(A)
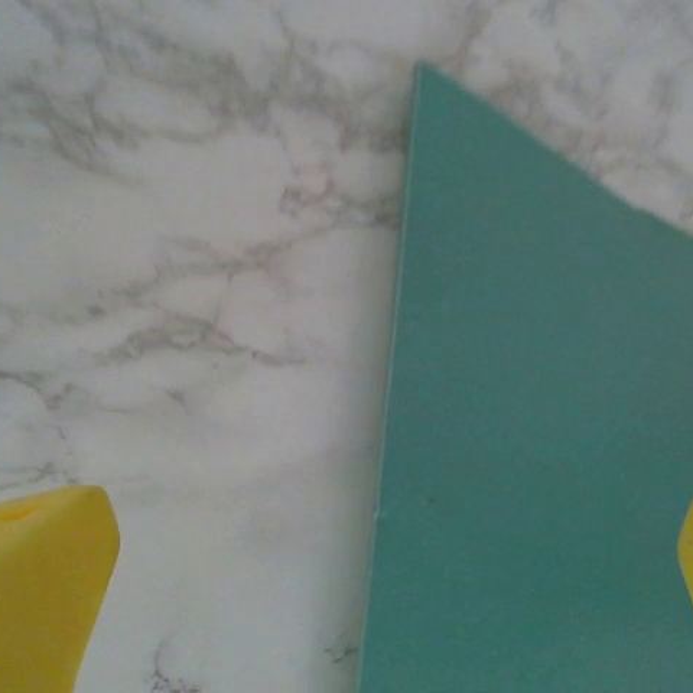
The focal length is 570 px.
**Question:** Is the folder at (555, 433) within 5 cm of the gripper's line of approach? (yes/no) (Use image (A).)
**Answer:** no

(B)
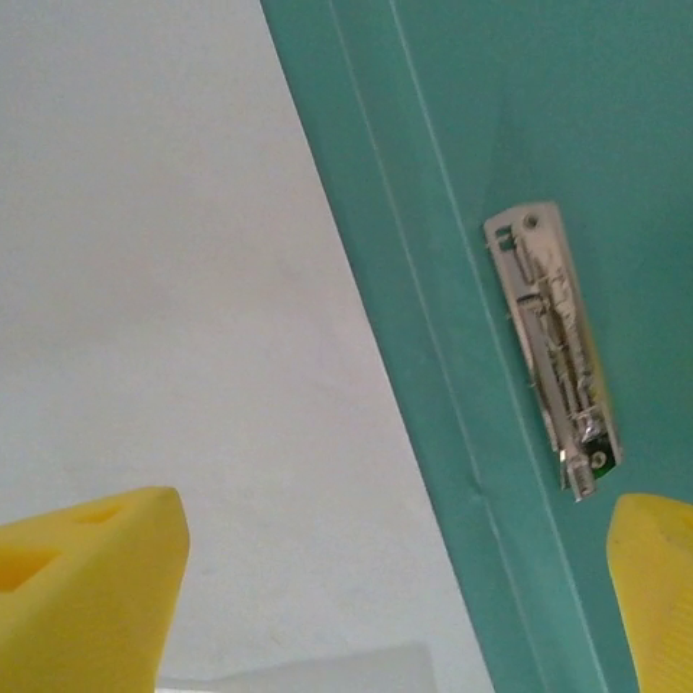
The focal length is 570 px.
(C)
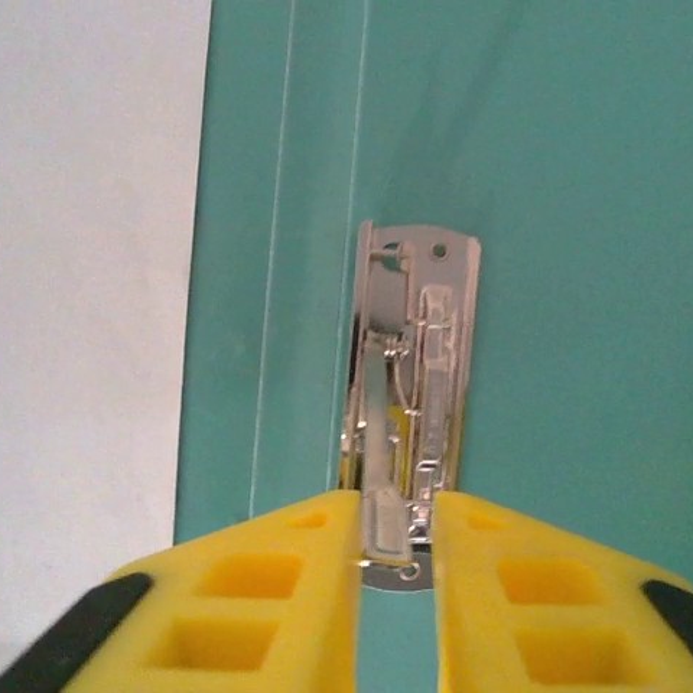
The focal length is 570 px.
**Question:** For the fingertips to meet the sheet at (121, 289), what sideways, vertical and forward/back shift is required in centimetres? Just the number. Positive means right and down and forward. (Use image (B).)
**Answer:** [-7.7, -0.9, 7.3]

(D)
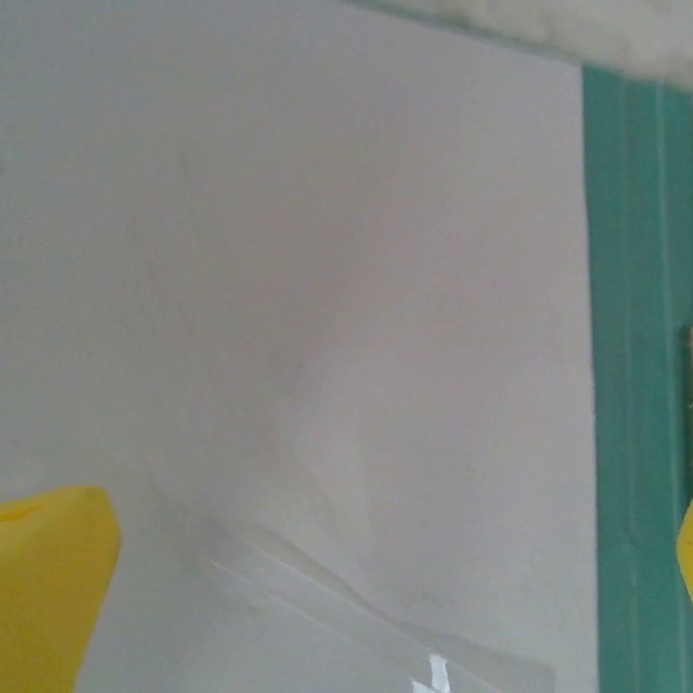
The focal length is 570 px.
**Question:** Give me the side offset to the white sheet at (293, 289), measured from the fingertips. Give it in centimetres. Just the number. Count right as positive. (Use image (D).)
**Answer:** -3.5

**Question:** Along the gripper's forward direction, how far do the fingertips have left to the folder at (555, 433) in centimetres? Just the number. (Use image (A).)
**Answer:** 14.5

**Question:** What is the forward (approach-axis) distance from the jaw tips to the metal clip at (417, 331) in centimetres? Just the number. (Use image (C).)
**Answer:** 6.5

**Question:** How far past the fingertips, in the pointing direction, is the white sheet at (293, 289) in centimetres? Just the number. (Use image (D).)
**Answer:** 9.8

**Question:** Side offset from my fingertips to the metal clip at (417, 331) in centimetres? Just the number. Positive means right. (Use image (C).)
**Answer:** 0.4

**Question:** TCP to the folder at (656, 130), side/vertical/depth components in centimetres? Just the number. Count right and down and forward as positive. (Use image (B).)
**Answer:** [9.6, -3.8, 16.0]

